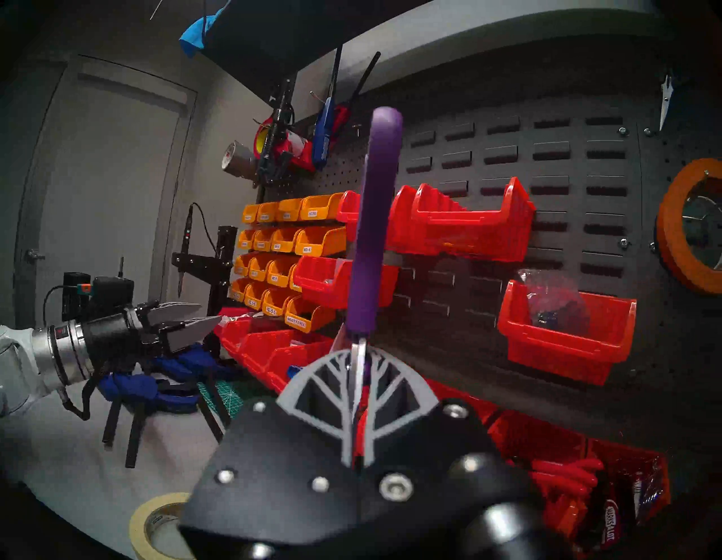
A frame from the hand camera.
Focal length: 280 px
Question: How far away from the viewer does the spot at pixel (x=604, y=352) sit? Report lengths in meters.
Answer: The camera is 0.175 meters from the spot at pixel (x=604, y=352).

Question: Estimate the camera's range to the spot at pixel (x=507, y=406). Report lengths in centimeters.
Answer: The camera is 36.0 centimeters from the spot at pixel (x=507, y=406).

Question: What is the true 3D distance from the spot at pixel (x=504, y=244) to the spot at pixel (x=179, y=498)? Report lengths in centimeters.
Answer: Straight line: 45.0 centimeters.

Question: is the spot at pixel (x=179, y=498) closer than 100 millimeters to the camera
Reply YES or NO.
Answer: NO

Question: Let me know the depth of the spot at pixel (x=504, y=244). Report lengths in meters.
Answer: Around 0.274 meters.

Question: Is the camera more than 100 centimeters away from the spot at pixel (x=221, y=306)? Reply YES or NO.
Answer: NO

